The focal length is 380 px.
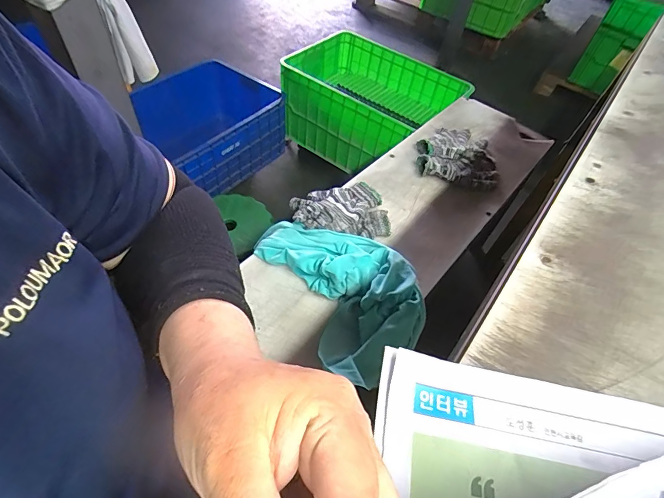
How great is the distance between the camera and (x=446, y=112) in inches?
46.19

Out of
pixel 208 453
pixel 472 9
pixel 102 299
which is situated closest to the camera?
pixel 208 453

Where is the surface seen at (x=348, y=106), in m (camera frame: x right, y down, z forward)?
(0.057, -0.492, 1.310)

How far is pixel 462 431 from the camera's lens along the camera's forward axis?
0.799 ft

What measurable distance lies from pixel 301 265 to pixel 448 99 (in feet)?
3.825

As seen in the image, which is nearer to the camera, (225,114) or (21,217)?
(21,217)

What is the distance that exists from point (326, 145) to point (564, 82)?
157.2cm

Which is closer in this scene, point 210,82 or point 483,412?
point 483,412

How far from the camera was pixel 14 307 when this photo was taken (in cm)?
15.6

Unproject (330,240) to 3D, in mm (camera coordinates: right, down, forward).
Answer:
(-3, -18, 764)

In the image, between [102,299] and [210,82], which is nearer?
[102,299]

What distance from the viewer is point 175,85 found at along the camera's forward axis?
171.5cm

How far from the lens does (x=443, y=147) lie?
0.990m

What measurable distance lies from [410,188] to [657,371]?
686mm

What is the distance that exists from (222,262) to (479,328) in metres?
0.200

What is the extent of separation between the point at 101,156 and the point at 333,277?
50.1 cm

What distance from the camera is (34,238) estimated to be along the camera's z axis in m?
0.169

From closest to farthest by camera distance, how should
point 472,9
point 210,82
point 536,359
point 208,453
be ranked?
point 208,453, point 536,359, point 210,82, point 472,9

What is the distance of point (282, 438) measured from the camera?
0.138 meters

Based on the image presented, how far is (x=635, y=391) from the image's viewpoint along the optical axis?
0.892ft

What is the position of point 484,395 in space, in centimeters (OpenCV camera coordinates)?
(10.3, 9.9, 25.9)

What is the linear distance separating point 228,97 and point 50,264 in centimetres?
165.7

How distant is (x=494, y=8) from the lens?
2.147 meters
